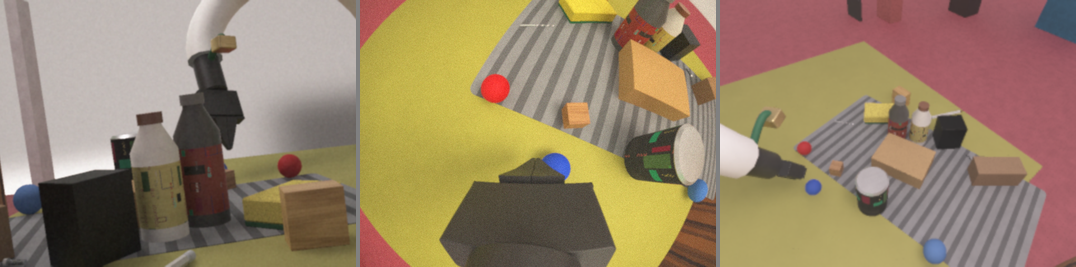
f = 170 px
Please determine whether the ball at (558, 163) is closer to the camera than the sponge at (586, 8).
yes

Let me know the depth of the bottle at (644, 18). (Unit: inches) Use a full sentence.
The bottle at (644, 18) sits 7.0 in from the camera.

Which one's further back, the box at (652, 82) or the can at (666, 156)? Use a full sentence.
Depth comparison of the box at (652, 82) and the can at (666, 156): the farther is the box.

